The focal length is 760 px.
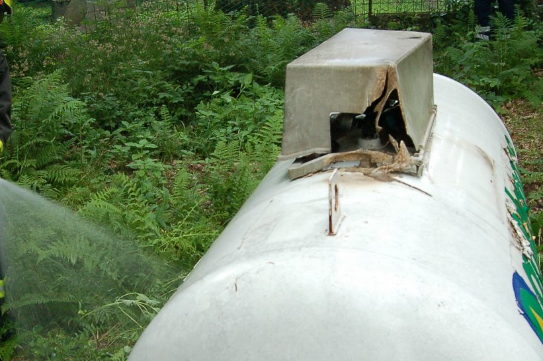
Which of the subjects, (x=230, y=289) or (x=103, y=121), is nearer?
(x=230, y=289)

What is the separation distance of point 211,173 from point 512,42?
429 centimetres

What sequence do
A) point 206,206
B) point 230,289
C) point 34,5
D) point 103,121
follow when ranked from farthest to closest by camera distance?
point 34,5
point 103,121
point 206,206
point 230,289

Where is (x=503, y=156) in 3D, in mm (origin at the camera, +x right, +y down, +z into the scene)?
(1196, -123, 3953)

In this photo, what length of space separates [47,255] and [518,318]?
289cm

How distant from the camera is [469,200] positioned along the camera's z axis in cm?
285

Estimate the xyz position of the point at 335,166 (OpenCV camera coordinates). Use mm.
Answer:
(242, -51, 2882)

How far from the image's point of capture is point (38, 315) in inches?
174

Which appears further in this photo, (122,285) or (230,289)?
(122,285)

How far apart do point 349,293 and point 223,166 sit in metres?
4.02

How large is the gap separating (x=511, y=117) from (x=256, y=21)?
3674 millimetres

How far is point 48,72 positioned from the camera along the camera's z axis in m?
7.96

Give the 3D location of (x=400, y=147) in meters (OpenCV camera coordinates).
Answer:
(0.49, -0.13, 2.90)

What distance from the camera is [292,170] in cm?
296

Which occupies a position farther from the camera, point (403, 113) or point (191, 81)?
point (191, 81)

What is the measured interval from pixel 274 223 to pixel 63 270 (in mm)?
2362

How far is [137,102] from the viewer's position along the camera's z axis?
7558 millimetres

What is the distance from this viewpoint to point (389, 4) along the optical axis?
10.3m

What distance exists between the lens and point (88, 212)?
504 cm

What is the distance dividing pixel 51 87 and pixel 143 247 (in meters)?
2.54

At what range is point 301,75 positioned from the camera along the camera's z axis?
298 cm

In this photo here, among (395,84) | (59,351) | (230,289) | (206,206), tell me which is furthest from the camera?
(206,206)

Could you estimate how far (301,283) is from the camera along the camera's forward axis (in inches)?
82.8
